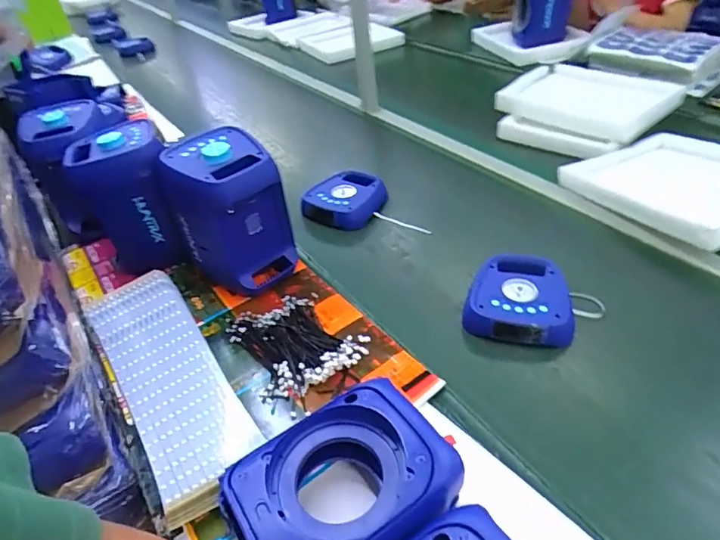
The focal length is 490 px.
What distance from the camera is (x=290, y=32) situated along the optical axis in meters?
1.65

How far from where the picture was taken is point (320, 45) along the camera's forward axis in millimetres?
1712

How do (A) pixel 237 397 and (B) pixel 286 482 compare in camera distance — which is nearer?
(B) pixel 286 482

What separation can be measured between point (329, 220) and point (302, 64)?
955 millimetres

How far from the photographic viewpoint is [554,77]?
1238mm

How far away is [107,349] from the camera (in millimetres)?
760

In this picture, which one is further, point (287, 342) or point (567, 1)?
point (567, 1)

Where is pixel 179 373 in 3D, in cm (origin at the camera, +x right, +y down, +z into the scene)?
(-26.9, 15.5, 72.4)

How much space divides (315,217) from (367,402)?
0.54 meters

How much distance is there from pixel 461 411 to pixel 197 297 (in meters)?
0.48

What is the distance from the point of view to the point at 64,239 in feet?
3.18

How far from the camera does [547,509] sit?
0.54m

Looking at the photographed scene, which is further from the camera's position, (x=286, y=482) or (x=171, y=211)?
(x=171, y=211)

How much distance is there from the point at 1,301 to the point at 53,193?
51.1 centimetres

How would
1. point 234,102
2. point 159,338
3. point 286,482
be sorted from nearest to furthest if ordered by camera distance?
point 286,482 < point 159,338 < point 234,102

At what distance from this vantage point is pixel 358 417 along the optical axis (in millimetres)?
554

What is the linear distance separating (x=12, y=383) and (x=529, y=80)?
1236 mm

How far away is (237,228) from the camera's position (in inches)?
30.29

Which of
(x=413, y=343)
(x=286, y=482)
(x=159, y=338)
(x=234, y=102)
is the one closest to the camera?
(x=286, y=482)

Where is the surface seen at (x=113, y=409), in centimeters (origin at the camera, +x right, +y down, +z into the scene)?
(-37.0, 20.9, 72.7)

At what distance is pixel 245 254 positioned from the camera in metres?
0.81

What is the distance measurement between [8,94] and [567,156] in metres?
1.23

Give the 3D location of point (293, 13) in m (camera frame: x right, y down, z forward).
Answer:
(-0.252, -0.966, 1.832)
